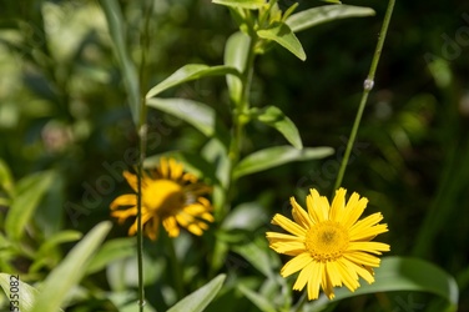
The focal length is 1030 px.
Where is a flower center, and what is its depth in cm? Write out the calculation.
Location: (327, 241)
Edge pixels: (307, 248), (347, 232)
Size in the image = √((347 − 307)² + (248 − 232)²) = 43 px
True size ≈ 1.8 cm
Depth = focal length × true size ÷ size in the image = 1030 × 1.8 ÷ 43 = 43.1 cm
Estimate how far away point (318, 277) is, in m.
0.43
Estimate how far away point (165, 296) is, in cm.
56.3
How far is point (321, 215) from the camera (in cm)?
43.8
